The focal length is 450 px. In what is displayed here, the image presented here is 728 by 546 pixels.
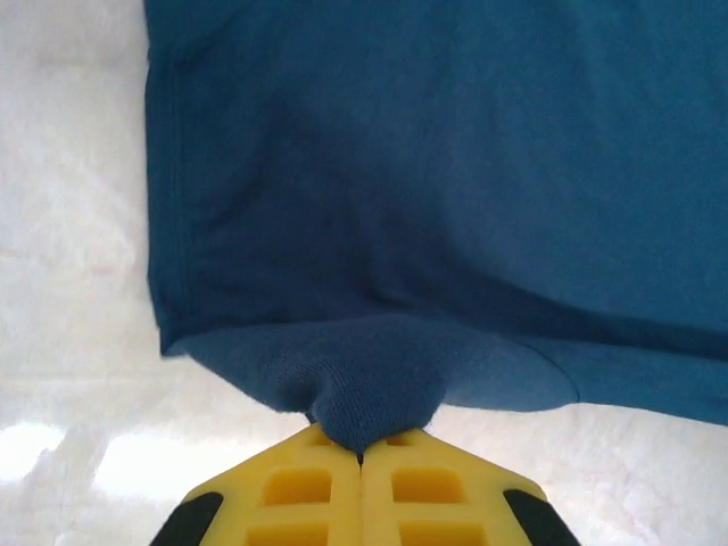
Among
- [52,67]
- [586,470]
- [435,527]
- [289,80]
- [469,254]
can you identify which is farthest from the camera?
[586,470]

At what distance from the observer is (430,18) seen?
24.2cm

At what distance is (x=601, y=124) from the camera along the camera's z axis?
28.4cm

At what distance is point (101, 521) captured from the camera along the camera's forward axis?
0.205m

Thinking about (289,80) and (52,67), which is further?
(289,80)

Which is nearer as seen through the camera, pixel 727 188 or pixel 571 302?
pixel 571 302

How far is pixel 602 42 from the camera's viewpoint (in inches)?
11.10

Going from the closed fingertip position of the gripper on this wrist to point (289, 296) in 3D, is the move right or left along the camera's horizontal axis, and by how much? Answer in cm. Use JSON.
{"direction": "left", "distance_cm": 3.5}

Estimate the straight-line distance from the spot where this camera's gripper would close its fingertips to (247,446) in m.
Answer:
0.153

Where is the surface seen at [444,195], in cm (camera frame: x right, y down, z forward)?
(4.9, -4.5, 25.2)

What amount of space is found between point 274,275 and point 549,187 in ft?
0.581

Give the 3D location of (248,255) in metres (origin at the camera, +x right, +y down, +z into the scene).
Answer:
(-0.053, -0.009, 0.219)

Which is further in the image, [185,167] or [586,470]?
[586,470]

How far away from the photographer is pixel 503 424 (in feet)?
0.918

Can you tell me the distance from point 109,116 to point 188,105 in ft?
0.110

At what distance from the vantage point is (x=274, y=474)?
7.0cm

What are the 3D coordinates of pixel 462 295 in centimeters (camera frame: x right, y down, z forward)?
(6.1, 1.2, 25.9)

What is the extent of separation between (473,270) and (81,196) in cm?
20.2

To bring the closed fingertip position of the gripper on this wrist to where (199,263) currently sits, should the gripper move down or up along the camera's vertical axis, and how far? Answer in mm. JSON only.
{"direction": "up", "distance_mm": 40}

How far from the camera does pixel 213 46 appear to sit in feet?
0.677

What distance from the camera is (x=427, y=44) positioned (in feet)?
0.794

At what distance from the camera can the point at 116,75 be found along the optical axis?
0.635 feet

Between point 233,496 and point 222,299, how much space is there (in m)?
0.160

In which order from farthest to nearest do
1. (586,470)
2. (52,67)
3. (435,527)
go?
(586,470)
(52,67)
(435,527)

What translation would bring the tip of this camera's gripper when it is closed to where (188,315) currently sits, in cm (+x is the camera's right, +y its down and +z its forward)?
(-8.0, -1.6, 11.6)

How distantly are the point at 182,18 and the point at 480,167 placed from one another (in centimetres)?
17.1

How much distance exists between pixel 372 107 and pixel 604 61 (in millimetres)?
165
